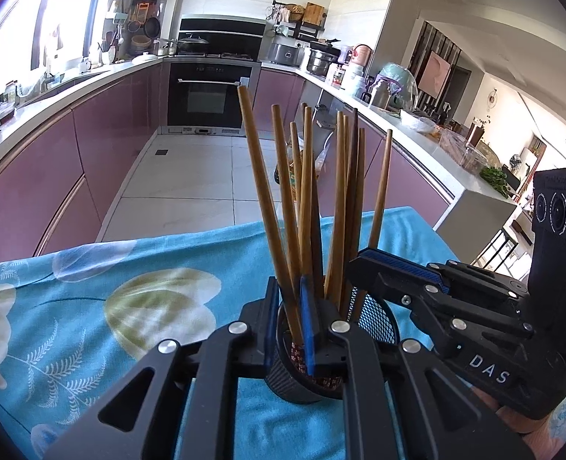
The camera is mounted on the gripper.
(1) what is distance of the blue floral cloth at 99,301 to the camera
(Unit: centimetres) Leave out the unit.
Solution: 18.2
